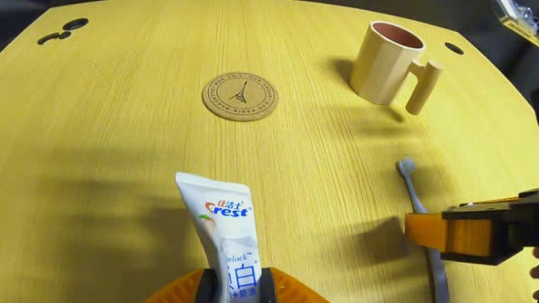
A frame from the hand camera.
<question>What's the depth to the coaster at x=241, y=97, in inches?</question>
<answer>13.4 inches or so.</answer>
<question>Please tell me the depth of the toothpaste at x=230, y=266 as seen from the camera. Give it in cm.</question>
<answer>Close to 12.1 centimetres.</answer>
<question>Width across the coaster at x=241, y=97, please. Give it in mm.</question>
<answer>roughly 90 millimetres</answer>
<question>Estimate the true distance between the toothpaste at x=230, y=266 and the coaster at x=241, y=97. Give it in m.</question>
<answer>It's about 0.253 metres.</answer>
